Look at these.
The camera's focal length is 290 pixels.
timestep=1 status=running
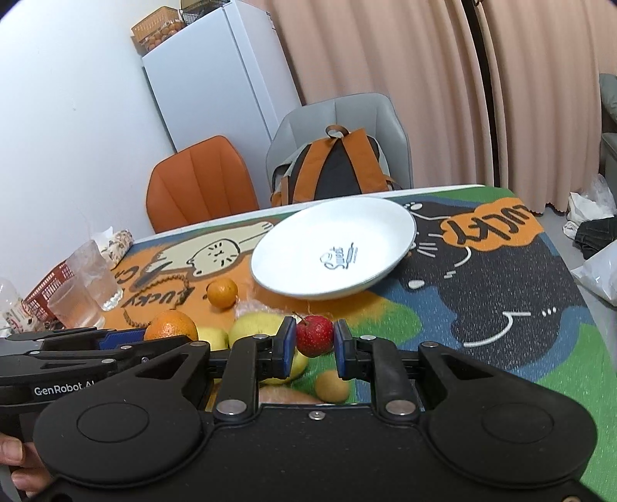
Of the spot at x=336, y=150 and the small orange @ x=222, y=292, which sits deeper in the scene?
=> the spot at x=336, y=150
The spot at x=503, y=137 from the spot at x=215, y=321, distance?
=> 1596 mm
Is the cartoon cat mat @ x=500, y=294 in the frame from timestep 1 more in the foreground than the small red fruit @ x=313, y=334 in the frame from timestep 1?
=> no
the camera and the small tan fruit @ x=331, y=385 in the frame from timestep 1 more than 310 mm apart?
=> no
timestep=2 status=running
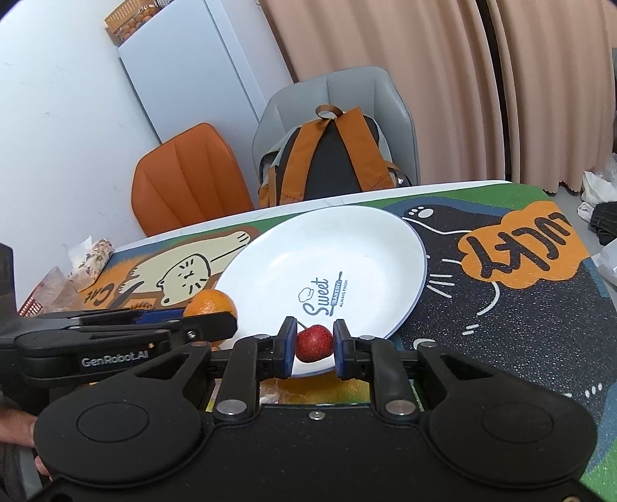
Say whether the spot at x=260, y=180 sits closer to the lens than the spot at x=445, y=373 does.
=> no
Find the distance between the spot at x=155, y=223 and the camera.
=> 1031 mm
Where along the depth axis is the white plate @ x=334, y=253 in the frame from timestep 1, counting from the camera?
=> 384 mm
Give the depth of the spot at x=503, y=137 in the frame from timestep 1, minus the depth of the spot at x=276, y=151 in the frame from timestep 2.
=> 452 mm
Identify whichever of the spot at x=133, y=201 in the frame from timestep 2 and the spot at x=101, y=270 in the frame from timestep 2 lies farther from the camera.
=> the spot at x=133, y=201 in the frame from timestep 2
